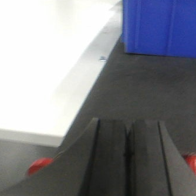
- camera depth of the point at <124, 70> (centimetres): 51.6
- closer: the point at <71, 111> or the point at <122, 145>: point at <122, 145>
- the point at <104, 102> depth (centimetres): 41.8
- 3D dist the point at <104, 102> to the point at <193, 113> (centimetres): 12.5
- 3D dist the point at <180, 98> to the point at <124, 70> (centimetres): 12.8
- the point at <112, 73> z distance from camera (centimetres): 50.8
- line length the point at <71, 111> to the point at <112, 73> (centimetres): 10.4
